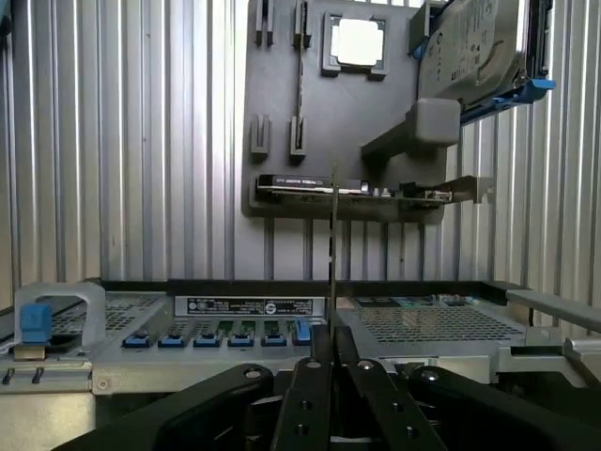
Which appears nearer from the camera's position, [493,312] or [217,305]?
[493,312]

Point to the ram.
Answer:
(333, 244)

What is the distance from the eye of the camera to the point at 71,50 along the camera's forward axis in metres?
0.344

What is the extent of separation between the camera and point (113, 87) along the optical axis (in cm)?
34.9

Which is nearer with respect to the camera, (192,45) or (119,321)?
(119,321)

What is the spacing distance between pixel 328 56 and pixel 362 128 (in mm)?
75

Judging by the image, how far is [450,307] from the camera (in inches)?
12.91

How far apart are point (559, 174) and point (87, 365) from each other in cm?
46.7

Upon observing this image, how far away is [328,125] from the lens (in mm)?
364

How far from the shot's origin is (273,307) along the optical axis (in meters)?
0.356

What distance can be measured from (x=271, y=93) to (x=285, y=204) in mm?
112

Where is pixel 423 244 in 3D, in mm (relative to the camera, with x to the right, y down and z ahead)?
(129, 16, 387)

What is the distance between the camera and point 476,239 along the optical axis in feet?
1.289

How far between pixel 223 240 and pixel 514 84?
0.270m

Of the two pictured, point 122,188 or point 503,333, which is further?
point 122,188

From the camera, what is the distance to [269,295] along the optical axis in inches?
14.04

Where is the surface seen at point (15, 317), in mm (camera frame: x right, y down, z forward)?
(-158, 49, 203)

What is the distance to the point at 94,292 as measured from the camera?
0.225 meters
